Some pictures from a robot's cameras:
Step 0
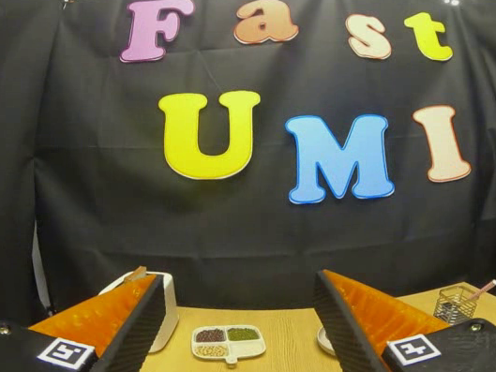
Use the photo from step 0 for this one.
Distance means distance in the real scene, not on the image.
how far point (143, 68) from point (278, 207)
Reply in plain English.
Around 68.6cm, point to point.
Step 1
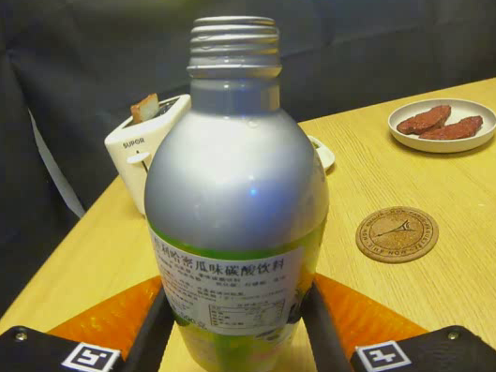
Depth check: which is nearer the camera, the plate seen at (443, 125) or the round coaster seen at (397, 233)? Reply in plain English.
The round coaster, by the look of it.
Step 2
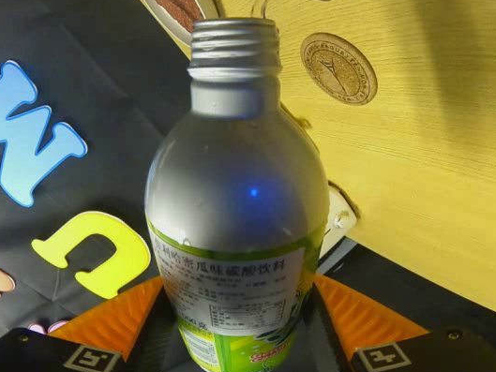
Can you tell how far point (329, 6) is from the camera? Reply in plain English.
Looks like 21.8cm.
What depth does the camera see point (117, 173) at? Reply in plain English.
Roughly 72.6cm.
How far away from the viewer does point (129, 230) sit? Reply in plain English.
I'd estimate 77.2cm.
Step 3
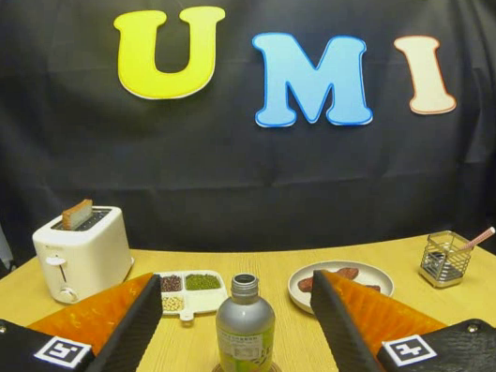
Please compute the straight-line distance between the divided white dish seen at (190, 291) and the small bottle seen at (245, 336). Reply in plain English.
Roughly 33.0cm in a straight line.
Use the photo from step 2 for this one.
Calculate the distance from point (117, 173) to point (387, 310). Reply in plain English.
Roughly 73.8cm in a straight line.
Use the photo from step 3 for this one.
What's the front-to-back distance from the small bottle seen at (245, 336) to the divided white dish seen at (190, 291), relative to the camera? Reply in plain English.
Something like 30.3cm.
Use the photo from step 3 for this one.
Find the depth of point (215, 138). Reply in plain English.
Around 76.6cm.
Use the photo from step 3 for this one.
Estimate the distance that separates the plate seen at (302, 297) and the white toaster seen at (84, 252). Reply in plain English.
I'd say 38.7cm.
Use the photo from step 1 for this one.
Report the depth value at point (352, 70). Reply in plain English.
About 69.8cm.
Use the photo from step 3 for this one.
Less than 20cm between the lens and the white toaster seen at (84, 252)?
No
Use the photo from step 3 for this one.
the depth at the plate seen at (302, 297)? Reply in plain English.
Its depth is about 51.3cm.
